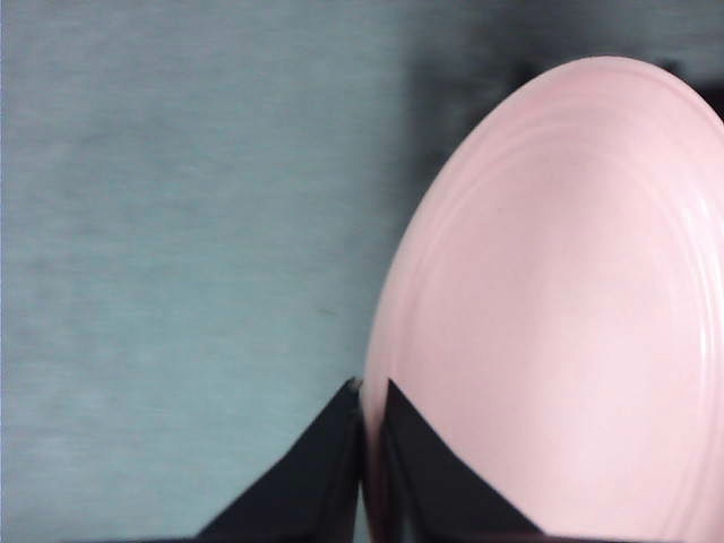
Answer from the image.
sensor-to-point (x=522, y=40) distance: 376 mm
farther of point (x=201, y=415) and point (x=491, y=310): point (x=201, y=415)
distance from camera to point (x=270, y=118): 400 mm
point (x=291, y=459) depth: 87 mm
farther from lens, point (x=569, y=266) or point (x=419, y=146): point (x=419, y=146)
